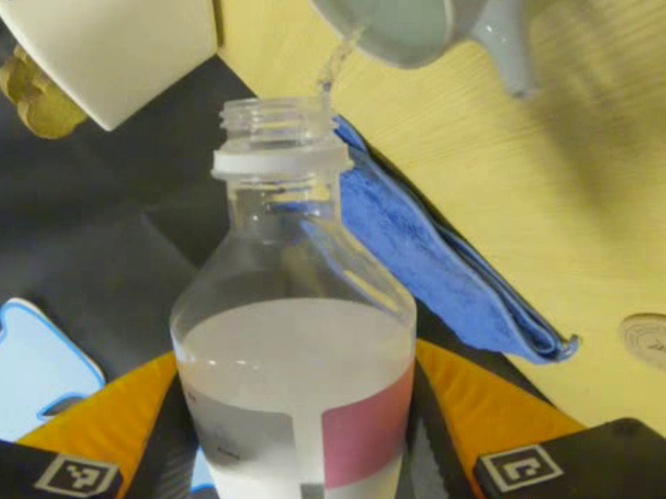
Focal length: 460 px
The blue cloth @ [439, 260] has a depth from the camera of 0.397 meters.
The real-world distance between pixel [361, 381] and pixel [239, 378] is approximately 0.027 meters.
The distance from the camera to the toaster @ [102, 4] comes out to 0.235 meters.
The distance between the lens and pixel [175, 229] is 0.482 meters.
